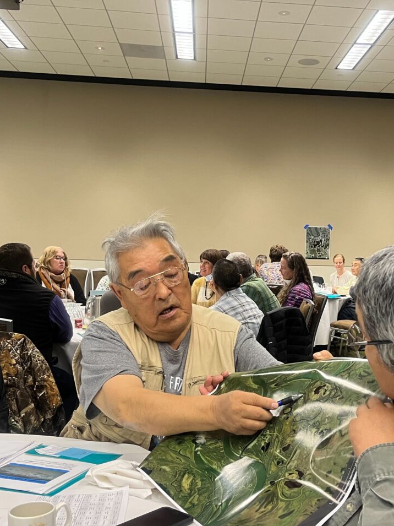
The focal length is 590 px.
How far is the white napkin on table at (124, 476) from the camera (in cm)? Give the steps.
Opposite edges: (88, 470), (154, 486)
Real span ≈ 15.2 cm
Apparent span = √((154 − 88)² + (486 − 470)²) = 68 px
Distance = focal length × real span ÷ apparent span = 590 × 15.2 ÷ 68 = 131.9 cm
